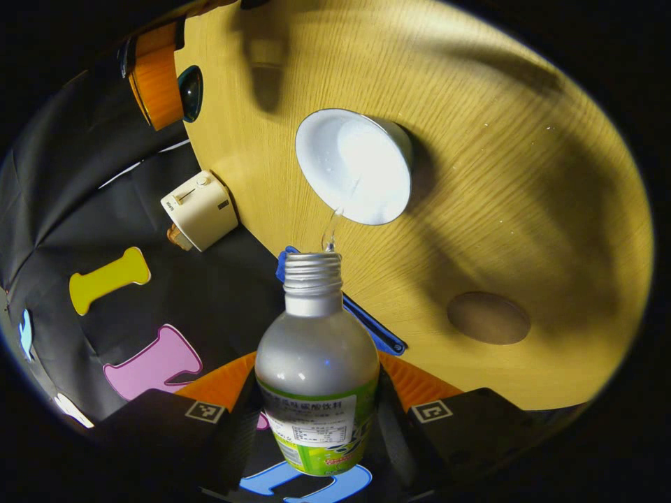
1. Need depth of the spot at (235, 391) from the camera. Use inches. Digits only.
2.9
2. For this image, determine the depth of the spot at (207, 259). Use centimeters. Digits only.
53.9
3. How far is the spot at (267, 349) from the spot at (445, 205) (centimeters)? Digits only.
15.4
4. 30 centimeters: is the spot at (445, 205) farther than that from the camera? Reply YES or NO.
NO
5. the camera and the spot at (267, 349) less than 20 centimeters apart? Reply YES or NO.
YES
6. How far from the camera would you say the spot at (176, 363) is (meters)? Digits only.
0.331
